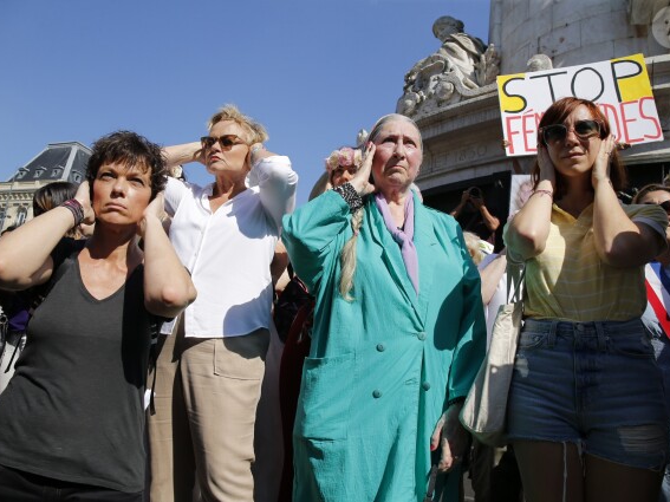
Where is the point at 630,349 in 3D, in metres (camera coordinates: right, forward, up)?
(1.04, 2.01, -0.34)

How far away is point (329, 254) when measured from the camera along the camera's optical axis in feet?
8.00

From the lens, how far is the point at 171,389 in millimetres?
2668

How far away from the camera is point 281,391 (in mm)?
2972

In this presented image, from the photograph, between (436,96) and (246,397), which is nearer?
(246,397)

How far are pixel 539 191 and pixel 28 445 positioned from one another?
2.05m

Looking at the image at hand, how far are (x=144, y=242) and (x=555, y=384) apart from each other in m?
1.55

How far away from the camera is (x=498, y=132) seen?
8445 mm

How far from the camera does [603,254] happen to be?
2.10m

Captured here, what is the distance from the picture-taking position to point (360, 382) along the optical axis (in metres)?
2.20

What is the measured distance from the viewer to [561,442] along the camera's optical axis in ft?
6.43

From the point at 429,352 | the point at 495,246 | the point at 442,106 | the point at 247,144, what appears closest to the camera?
the point at 429,352

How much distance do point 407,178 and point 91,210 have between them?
4.53 feet

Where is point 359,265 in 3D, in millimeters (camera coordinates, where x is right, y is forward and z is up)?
(104, 2391, -60)

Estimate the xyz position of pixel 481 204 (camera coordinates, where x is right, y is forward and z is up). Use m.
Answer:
(1.86, 7.25, 0.59)

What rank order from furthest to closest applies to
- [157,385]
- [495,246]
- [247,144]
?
[495,246] → [247,144] → [157,385]

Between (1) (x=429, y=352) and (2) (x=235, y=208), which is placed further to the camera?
(2) (x=235, y=208)

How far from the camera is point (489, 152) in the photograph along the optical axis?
336 inches

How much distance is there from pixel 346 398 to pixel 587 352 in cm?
89

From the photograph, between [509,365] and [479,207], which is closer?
[509,365]

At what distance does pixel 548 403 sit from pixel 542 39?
27.5 feet

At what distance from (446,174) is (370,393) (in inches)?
289

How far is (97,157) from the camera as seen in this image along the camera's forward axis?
7.14 feet
